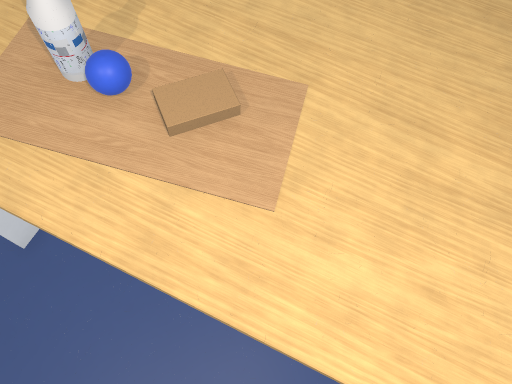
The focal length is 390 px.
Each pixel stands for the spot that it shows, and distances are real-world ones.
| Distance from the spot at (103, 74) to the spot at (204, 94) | 146 mm |
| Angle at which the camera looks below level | 65 deg |
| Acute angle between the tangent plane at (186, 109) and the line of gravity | 90 deg |
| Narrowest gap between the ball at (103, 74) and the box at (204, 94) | 36 mm |
